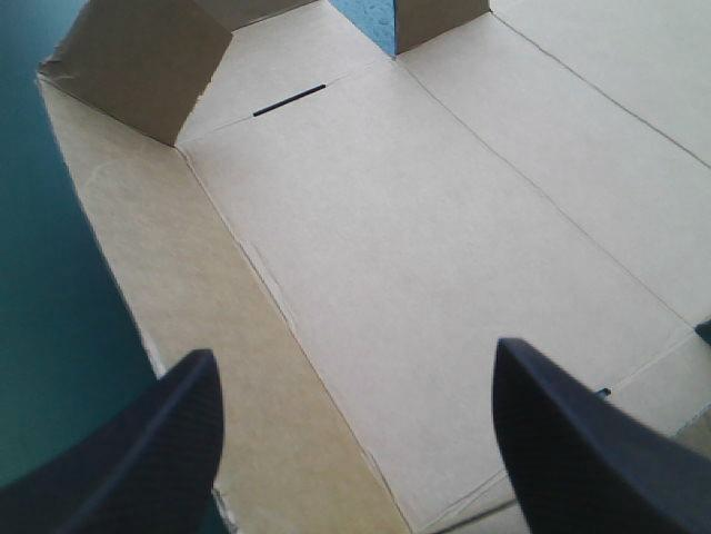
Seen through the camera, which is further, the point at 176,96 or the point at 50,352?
the point at 176,96

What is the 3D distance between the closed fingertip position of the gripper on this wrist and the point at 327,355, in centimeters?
17.2

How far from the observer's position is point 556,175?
35.8 cm

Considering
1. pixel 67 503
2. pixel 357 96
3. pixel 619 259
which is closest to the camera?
pixel 67 503

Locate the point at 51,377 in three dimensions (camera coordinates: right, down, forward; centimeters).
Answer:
(-15.6, 7.2, 28.9)

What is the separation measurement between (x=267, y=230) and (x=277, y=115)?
0.349 feet

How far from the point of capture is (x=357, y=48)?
44.9cm

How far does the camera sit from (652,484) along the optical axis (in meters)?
0.066

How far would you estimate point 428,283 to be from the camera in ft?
1.026

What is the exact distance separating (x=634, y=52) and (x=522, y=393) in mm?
418

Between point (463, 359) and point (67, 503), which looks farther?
point (463, 359)

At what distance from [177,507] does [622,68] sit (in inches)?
17.30

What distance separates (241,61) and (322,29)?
76mm

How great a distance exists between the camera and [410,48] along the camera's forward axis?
445 mm

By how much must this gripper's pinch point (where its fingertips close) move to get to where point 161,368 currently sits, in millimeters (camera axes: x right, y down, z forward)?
(-70, 15, 79)

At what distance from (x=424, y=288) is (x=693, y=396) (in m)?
0.140

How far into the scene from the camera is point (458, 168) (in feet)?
1.197

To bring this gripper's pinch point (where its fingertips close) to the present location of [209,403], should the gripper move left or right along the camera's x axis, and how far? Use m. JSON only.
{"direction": "left", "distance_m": 0.030}

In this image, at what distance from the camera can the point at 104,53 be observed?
1.055 ft

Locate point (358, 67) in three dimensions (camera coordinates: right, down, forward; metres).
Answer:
(0.005, -0.136, 0.433)

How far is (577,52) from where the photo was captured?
43.4cm

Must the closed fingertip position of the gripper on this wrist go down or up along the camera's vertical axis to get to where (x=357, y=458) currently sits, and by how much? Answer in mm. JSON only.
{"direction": "down", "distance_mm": 69}

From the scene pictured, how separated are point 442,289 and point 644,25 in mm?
312

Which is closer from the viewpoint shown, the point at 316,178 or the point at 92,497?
the point at 92,497

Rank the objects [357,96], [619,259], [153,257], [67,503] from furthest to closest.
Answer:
[357,96] > [619,259] > [153,257] > [67,503]

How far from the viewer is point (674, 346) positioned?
0.285 metres

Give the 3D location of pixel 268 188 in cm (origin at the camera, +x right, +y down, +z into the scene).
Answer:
(-5.5, -3.3, 36.0)
